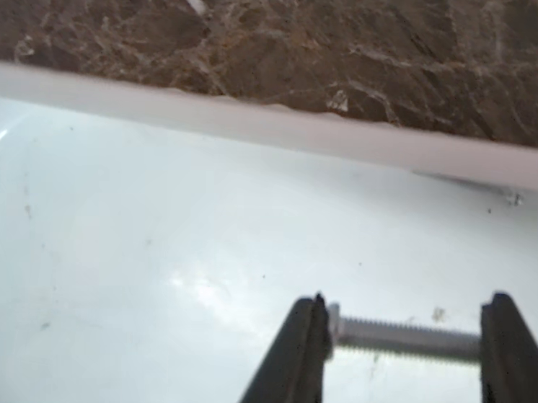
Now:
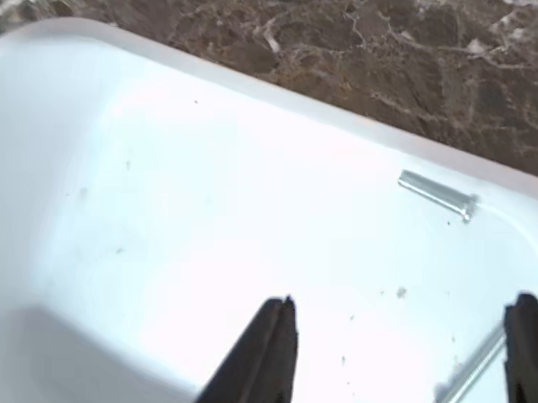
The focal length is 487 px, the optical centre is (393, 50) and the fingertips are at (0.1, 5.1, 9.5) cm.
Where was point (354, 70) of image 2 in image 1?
[319, 19]
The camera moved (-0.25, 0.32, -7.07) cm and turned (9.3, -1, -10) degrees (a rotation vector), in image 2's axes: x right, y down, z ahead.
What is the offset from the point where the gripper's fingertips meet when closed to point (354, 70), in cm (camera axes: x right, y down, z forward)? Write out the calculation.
Same point in image 1: (319, 19)
Lens distortion: small
With the camera's turn undone = (319, 19) rotated by (-9.3, 1, 10) degrees = (327, 86)
Shift in x = 327 - 354 = -27 px
Pixels from centre = 327 - 393 = -66 px
Depth = (focal length * move right - pixels from centre * move ahead) / shift = (487 * (-0.25) - (-66) * (-7.07)) / (-27) = (-121.75 - 466.62) / (-27) = -588.37 / (-27) = 21.8 cm
Right of the camera = (x - centre x) * depth / focal length = (354 - 393) * 21.8 / 487 = -1.7 cm
Down from the camera = (y - centre y) * depth / focal length = (70 - 50) * 21.8 / 487 = 0.9 cm
From the fingertips = (right, down, depth) - fingertips = (-1.7, 0.9, 21.8) - (0.1, 5.1, 9.5) = (-1.8, -4.2, 12.3) cm
Between the fingers? no
